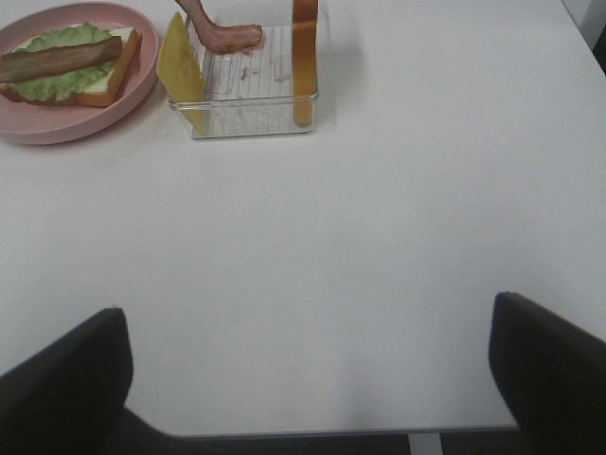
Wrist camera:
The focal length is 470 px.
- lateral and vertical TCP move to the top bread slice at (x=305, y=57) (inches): right 0, then up 2
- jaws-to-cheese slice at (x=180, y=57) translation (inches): left 4, then up 2, then forward 14
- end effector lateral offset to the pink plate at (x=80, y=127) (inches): left 8
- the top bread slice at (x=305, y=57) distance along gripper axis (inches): 12
